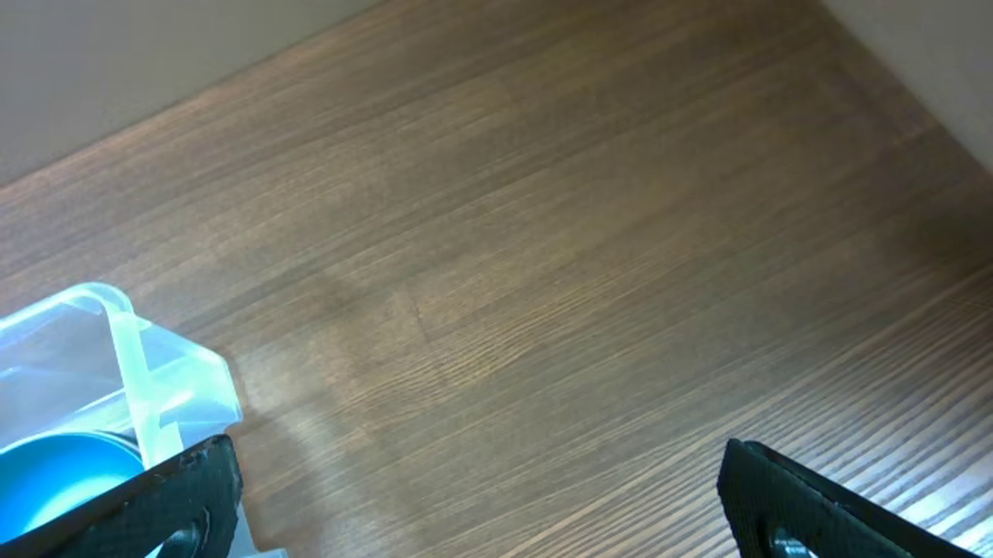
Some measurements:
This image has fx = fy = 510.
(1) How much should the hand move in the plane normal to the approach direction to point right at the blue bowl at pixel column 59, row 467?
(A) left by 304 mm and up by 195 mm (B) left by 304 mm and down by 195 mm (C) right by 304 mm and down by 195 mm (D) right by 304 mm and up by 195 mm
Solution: B
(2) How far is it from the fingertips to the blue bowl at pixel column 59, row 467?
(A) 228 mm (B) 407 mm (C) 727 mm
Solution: B
